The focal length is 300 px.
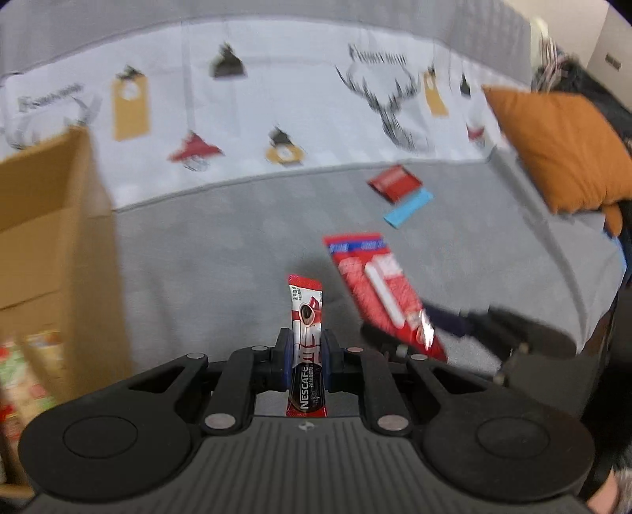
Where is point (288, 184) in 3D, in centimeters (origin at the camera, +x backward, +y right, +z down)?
(-40.1, -3.0, -11.3)

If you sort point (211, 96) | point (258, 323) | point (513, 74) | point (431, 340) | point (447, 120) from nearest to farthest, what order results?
point (431, 340), point (258, 323), point (211, 96), point (447, 120), point (513, 74)

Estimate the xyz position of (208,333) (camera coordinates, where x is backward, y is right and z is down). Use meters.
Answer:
(-0.266, -0.097, 0.066)

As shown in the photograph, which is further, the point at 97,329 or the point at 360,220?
the point at 360,220

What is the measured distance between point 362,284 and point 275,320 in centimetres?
9.7

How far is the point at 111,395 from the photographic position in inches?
2.43

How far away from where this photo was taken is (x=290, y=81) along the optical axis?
436mm

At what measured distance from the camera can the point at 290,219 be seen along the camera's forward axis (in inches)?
14.36

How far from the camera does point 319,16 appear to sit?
404mm

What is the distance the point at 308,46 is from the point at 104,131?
0.377 m

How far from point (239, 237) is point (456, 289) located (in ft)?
0.905

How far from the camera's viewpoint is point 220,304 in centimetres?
28.6

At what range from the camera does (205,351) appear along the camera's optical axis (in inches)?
10.10

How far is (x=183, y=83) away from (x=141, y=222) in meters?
0.242

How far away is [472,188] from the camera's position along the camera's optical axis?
0.483 meters

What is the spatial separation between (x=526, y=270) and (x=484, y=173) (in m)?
0.247

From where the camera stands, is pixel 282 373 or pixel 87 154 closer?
pixel 282 373

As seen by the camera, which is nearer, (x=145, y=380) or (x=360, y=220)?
(x=145, y=380)

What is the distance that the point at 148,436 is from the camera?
50 mm

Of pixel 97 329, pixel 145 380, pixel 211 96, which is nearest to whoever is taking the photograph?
pixel 145 380

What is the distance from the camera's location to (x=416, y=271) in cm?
34.8

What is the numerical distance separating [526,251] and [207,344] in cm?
50.8

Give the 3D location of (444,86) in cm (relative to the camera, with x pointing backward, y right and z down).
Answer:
(-56.4, 32.7, -43.3)
